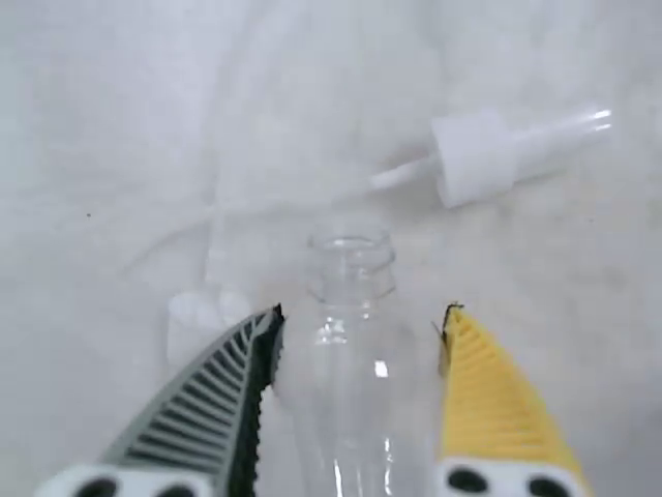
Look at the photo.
Say the depth of the spot at (111, 87).
A) 134.0 cm
B) 14.7 cm
C) 64.1 cm
D) 30.7 cm
Answer: B) 14.7 cm
Okay, the spot at (524, 153) versus the spot at (32, 470): which one's closer to the camera?
A) the spot at (32, 470)
B) the spot at (524, 153)
Answer: B) the spot at (524, 153)
i need the depth for the spot at (215, 316)
A) 2.6 cm
B) 4.8 cm
C) 15.4 cm
D) 8.6 cm
Answer: C) 15.4 cm
